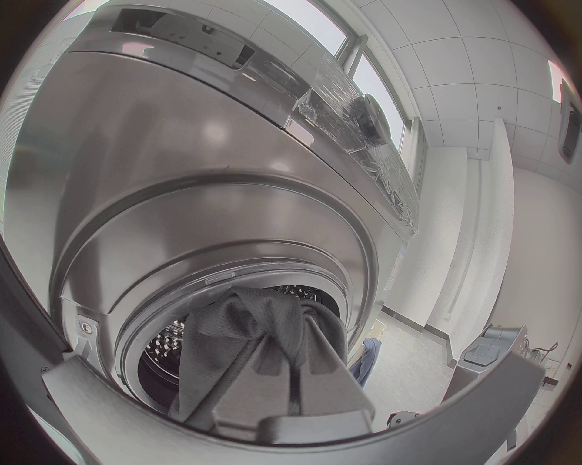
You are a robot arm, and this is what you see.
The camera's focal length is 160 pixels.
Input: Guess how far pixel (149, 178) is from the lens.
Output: Pixel (149, 178) sits about 6.4 cm away.
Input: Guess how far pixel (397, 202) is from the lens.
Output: Pixel (397, 202) sits about 20.5 cm away.
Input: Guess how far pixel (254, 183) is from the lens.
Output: Pixel (254, 183) sits about 10.6 cm away.
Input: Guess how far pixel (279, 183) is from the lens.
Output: Pixel (279, 183) sits about 11.4 cm away.
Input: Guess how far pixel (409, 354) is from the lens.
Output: Pixel (409, 354) sits about 95.1 cm away.
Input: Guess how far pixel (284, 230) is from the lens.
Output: Pixel (284, 230) sits about 13.4 cm away.
